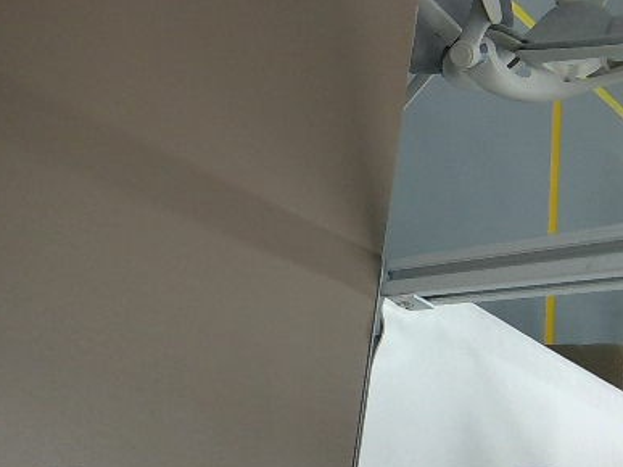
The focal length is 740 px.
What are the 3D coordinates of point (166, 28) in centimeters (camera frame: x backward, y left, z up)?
(-44.2, 8.8, 12.5)

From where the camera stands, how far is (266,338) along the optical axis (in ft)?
1.50

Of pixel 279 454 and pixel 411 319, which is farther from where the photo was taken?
pixel 411 319

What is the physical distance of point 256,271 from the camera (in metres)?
0.46

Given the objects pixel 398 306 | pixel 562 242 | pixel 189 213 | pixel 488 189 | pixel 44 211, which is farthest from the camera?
pixel 488 189

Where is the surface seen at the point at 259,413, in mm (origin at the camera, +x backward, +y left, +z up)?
(-447, 31, -108)

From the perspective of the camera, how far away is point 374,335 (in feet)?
1.76

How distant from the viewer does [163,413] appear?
40.3cm

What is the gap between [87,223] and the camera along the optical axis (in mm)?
386

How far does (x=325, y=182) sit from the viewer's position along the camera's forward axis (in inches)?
20.28

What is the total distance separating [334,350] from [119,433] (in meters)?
0.16

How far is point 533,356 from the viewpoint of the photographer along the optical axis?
0.72 metres

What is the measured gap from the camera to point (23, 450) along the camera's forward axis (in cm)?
34.8

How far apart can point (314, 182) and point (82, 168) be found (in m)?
0.17

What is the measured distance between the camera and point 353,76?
560 millimetres

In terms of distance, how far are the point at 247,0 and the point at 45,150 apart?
0.623ft

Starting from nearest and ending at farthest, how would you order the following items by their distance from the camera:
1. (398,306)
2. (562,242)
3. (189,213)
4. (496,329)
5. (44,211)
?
1. (44,211)
2. (189,213)
3. (562,242)
4. (398,306)
5. (496,329)

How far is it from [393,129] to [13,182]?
0.31 meters

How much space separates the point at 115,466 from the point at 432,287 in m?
0.26

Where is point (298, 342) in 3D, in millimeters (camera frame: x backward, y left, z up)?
(-476, 9, -69)

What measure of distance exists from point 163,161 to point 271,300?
0.11 m

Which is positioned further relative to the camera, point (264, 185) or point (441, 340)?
point (441, 340)

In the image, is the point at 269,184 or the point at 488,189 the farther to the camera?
the point at 488,189
